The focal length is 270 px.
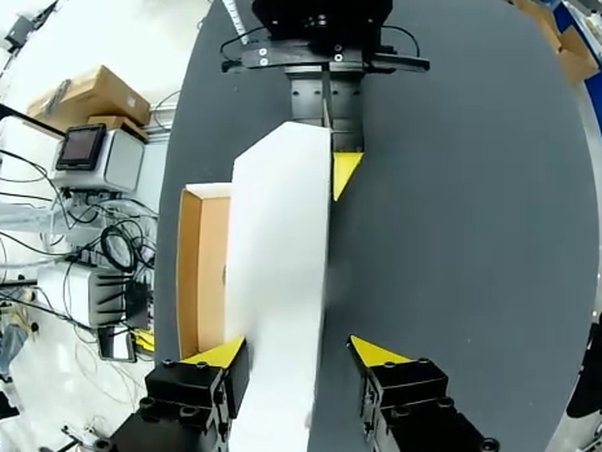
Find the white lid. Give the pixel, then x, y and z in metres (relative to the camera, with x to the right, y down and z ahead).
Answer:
(285,285), at (-0.006, 0.024, 0.110)

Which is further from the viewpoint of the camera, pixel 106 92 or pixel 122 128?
pixel 122 128

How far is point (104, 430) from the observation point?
1001 millimetres

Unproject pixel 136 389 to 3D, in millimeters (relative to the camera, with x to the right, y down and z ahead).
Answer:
(-847, 817, 1021)

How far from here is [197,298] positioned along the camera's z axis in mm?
287

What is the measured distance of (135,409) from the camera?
3.309 ft

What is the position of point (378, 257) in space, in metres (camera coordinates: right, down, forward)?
(0.083, 0.032, 0.282)

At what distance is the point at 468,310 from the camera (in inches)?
10.52

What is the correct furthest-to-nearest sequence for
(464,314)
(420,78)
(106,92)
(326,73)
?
1. (106,92)
2. (420,78)
3. (464,314)
4. (326,73)

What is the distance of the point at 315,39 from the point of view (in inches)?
5.35

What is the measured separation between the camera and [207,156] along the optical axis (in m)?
0.31

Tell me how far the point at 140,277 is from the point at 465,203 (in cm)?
112.8

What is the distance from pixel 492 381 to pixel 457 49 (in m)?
0.48

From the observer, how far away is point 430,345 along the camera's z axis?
0.27 meters

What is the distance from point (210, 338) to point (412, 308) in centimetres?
23.1

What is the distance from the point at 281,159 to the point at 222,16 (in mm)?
389

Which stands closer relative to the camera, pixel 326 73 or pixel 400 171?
pixel 326 73

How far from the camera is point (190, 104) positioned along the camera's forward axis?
0.32 m
